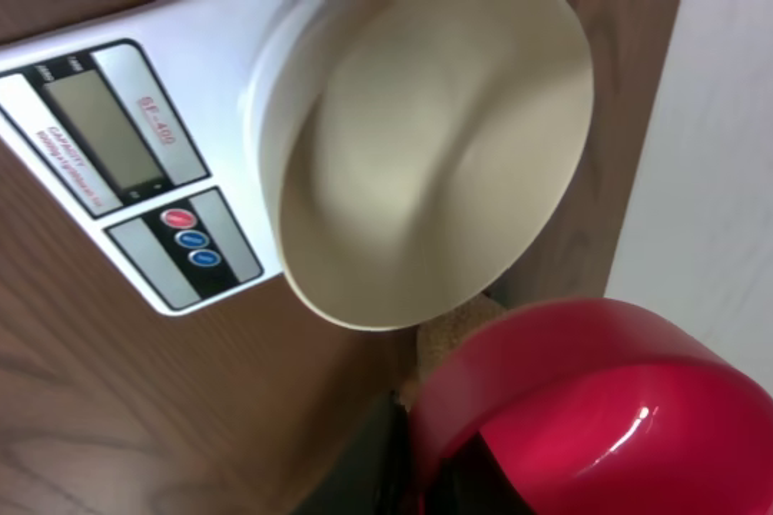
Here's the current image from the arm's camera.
1. Find a scale. Give the pixel, then the depth in mm.
(188, 65), 191 millimeters
